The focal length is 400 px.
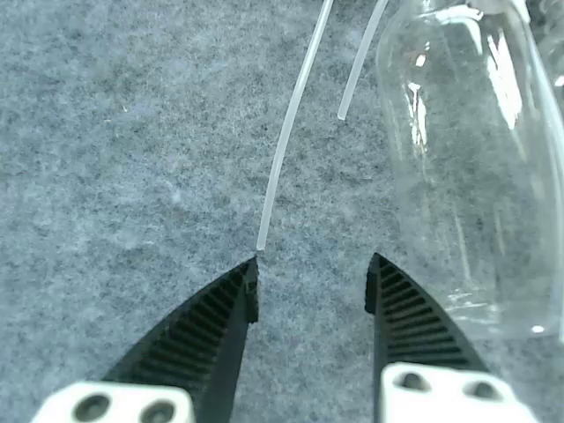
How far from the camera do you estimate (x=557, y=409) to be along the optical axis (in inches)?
4.93

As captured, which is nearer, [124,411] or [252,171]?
[124,411]

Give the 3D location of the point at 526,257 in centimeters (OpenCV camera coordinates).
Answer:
(7.9, 1.5, 13.0)

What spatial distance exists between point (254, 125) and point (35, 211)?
0.09 m

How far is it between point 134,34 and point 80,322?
0.10 metres

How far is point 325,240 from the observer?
135 mm

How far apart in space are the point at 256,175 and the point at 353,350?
67 mm

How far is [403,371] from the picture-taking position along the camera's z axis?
0.246 ft

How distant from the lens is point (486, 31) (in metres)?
0.14

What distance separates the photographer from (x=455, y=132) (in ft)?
0.44

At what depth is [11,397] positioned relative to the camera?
13.9cm

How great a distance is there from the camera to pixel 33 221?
14.4 cm

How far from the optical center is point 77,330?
0.456 ft

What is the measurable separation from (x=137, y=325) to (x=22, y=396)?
4.9 cm

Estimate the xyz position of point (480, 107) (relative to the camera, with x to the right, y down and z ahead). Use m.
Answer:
(0.067, -0.035, 0.135)

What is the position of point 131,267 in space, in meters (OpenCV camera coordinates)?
(-0.053, 0.020, 0.139)

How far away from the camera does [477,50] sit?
136 mm

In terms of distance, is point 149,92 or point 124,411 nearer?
point 124,411

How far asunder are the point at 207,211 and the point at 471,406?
0.10 m

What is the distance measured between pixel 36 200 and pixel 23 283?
0.098ft

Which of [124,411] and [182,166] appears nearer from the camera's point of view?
[124,411]
